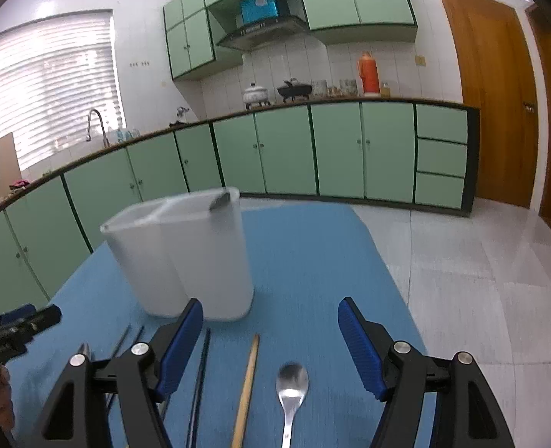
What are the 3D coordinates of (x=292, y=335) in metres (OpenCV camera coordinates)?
(0.017, 0.105, 0.207)

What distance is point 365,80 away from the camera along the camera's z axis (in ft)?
4.252

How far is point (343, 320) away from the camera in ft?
0.341

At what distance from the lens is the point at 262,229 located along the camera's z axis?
415 millimetres

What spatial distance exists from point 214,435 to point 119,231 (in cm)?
19.9

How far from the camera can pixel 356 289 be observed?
250 mm

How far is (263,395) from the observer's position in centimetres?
15.2

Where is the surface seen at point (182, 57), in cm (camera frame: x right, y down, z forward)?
(-92.1, -172.3, 183.6)

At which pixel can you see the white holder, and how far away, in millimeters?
(193,257), 197 millimeters

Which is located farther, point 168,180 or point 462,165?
point 168,180

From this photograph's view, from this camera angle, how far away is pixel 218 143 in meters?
2.030

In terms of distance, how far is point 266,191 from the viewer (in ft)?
6.696

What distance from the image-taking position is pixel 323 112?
1490 millimetres

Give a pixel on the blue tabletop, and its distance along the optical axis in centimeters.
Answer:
[308, 261], 31.1 centimeters

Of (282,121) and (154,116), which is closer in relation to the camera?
(282,121)

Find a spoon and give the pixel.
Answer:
[290,396]

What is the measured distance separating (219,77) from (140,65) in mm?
920

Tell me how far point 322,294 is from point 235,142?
191.0 cm

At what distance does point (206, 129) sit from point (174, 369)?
215.7cm

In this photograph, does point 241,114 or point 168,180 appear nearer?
point 168,180
